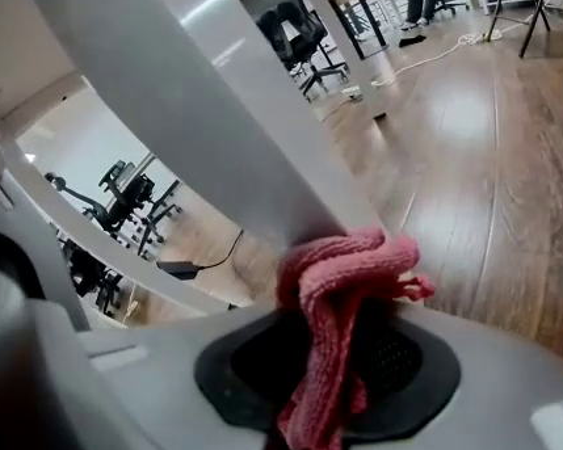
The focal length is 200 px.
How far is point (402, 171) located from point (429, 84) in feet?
1.841

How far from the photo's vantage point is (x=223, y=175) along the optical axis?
3.39 inches

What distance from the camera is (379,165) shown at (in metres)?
0.499

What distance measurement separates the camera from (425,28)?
1169 mm

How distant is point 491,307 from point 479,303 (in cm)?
1.9

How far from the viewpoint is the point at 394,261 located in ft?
0.230

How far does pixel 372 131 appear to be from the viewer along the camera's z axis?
2.043 feet

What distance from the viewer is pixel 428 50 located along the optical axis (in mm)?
769

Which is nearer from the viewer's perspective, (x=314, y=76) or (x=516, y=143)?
(x=516, y=143)

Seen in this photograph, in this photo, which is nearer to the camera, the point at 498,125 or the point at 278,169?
the point at 278,169

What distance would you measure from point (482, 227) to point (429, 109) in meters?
0.499

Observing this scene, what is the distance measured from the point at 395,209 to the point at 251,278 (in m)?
0.442

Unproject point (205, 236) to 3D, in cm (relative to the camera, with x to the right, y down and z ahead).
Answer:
(-39.6, 6.5, 105.5)

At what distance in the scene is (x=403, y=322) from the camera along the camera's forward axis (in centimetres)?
6.6

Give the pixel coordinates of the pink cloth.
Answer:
[341,289]

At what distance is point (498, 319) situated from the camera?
0.537ft

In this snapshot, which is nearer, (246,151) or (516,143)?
(246,151)

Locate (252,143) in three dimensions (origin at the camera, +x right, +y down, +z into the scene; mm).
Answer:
(-13, -32, 78)
